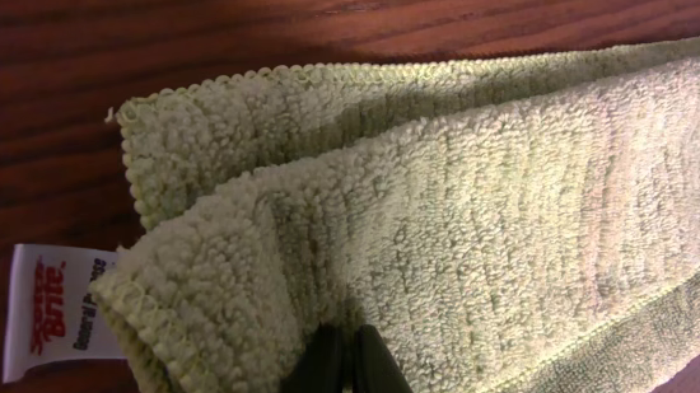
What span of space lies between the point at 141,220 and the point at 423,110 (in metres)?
0.071

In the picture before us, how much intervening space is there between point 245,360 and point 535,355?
0.085m

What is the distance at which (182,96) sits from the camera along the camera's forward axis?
81 mm

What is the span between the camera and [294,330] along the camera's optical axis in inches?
3.25

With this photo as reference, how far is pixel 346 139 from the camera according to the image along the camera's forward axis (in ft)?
0.323

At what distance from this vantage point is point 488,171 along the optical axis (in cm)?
10.6

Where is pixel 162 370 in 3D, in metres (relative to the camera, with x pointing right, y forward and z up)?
(-0.031, 0.068, -0.029)

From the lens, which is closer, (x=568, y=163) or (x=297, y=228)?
(x=297, y=228)

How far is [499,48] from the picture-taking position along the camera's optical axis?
12.5 centimetres

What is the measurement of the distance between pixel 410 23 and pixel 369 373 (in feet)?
0.287

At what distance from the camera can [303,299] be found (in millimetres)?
85

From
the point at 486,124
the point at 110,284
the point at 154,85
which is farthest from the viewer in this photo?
the point at 486,124

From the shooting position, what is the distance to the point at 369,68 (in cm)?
10.1

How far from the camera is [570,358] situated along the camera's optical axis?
0.124m

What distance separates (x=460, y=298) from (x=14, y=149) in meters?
0.100

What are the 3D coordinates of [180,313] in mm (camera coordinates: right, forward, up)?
(-28, 67, -19)

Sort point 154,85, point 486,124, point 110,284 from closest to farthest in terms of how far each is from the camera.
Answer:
point 110,284, point 154,85, point 486,124

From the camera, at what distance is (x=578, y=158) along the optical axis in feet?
0.398

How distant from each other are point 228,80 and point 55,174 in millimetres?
38

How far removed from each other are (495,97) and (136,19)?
9.3cm

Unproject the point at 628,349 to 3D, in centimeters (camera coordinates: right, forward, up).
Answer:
(9.0, 13.3, -4.9)

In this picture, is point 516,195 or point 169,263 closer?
point 169,263

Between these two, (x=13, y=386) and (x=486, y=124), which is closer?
(x=13, y=386)
